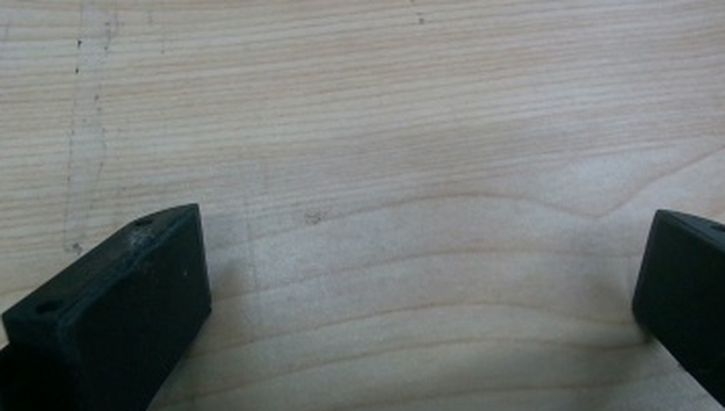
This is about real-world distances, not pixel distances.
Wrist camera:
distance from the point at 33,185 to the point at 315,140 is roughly 7.0 cm
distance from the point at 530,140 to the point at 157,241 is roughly 8.9 cm
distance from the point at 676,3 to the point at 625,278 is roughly 9.4 cm
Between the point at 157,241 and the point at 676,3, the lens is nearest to the point at 157,241.
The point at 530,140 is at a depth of 11.3 cm.
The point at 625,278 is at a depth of 9.6 cm.
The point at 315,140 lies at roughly 11.5 cm from the camera.
